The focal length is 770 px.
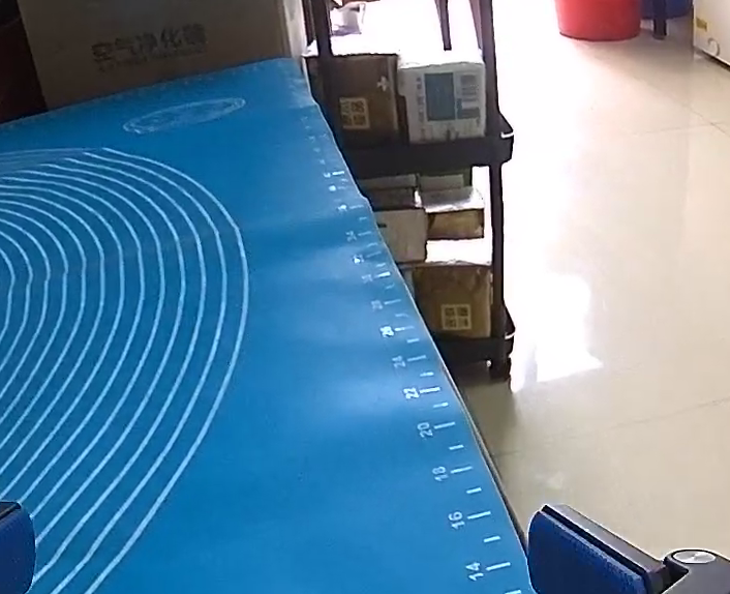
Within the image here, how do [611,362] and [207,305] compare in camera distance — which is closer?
[207,305]

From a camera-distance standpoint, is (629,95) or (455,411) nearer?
(455,411)

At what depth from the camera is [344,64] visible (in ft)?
2.434

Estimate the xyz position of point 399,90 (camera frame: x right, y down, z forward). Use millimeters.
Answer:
(36, -203, 746)

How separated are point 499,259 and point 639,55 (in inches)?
56.11

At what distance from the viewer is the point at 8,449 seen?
260 mm

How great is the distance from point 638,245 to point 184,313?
103.1 centimetres

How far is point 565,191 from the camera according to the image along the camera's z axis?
4.512 ft

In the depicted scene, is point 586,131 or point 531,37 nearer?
point 586,131

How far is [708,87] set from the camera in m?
1.765

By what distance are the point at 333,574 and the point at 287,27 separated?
0.568m

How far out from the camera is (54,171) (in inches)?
19.25

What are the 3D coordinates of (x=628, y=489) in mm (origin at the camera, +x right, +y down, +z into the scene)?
(293, 208, 802)

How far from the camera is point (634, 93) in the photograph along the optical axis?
176.4 centimetres

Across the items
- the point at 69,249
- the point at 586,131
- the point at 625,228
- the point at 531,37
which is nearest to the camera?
the point at 69,249

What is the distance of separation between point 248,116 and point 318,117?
0.055 metres

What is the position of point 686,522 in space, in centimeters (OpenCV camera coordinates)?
(34.7, 23.4, 75.3)

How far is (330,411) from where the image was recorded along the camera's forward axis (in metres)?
0.262

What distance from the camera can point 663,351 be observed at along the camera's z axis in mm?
984

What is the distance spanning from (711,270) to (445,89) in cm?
61.9

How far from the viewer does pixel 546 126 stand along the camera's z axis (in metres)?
1.635

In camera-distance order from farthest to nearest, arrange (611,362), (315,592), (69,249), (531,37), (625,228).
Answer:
(531,37) → (625,228) → (611,362) → (69,249) → (315,592)

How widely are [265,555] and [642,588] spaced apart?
0.140 meters
